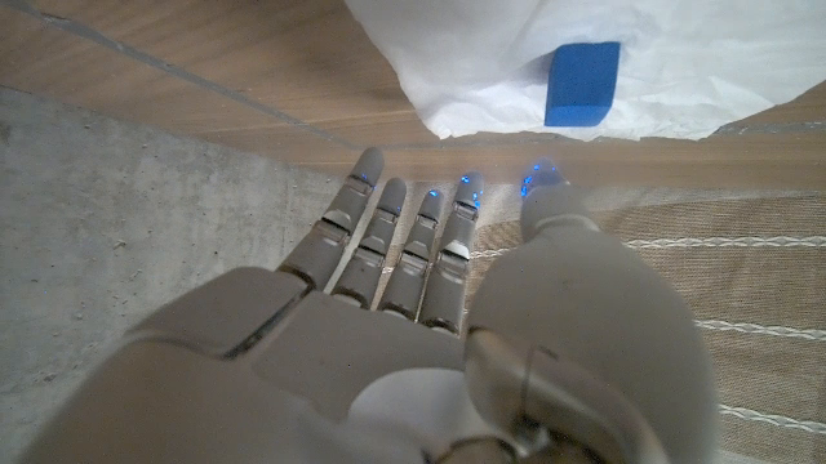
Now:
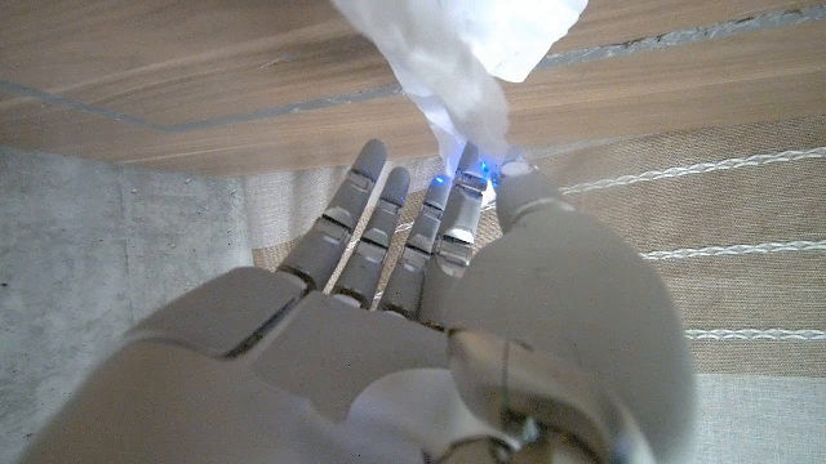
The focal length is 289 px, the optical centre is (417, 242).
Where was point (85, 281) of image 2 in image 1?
[258, 257]
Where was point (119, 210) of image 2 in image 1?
[284, 202]
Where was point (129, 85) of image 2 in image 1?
[364, 121]
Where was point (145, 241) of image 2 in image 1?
[295, 229]
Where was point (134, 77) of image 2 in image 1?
[374, 117]
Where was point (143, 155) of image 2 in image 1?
[314, 160]
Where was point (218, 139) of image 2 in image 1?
[385, 156]
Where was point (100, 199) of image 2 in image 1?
[274, 191]
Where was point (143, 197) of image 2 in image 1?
[299, 192]
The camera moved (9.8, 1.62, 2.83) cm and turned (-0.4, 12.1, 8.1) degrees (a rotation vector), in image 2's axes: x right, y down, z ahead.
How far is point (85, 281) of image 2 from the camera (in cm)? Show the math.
Same point in image 1: (258, 257)
Lens distortion: small
Without the rotation = (258, 257) rotated by (0.4, -12.1, -8.1) degrees = (171, 288)
Parallax in x = 171 − 85 = 86 px
Pixels from centre = 171 − 417 = -246 px
Depth = (focal length × move right − pixels from centre × move ahead) / parallax = (289 × 9.8 − (-246) × 2.83) / 86 = (2832.2 − (-696.18)) / 86 = 3528.38 / 86 = 41.0 cm
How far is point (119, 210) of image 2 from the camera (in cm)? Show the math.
Same point in image 1: (284, 202)
Lens distortion: small
Without the rotation = (284, 202) rotated by (0.4, -12.1, -8.1) degrees = (195, 221)
Parallax in x = 195 − 119 = 76 px
Pixels from centre = 195 − 417 = -222 px
Depth = (focal length × move right − pixels from centre × move ahead) / parallax = (289 × 9.8 − (-222) × 2.83) / 76 = (2832.2 − (-628.26)) / 76 = 3460.46 / 76 = 45.5 cm
